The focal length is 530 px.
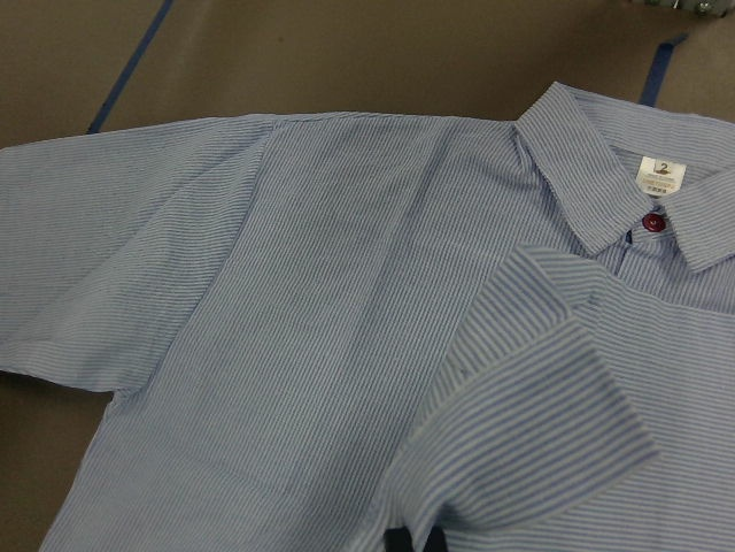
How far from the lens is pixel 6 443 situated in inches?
14.26

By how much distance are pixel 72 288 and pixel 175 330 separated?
0.095 metres

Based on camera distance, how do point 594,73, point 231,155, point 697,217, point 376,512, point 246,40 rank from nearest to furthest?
1. point 376,512
2. point 697,217
3. point 594,73
4. point 231,155
5. point 246,40

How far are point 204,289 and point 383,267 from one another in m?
0.126

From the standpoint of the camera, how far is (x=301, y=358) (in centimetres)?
33.8

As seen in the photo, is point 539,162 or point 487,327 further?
point 539,162

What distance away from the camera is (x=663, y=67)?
1.183 ft

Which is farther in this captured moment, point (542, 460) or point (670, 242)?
point (670, 242)

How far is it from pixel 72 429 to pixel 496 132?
1.148ft

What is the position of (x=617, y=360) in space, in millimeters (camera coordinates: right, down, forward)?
(136, 47, 291)

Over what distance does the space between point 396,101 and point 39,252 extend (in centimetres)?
29.5

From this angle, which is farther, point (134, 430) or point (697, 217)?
point (134, 430)

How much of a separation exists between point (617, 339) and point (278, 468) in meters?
0.209

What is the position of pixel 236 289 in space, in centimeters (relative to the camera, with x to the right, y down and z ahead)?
(-9.1, 1.0, 36.3)

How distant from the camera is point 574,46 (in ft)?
1.237

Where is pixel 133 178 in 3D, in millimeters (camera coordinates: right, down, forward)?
(-181, -74, 410)

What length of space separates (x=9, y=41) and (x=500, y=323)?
1.750ft

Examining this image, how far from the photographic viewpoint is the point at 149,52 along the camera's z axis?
1.477 feet

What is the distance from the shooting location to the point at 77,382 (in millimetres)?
347

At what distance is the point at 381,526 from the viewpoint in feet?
0.518

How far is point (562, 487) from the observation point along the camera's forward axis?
0.165 m

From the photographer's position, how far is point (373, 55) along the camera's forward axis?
16.00 inches

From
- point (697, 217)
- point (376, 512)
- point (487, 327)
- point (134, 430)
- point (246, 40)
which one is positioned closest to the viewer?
point (376, 512)
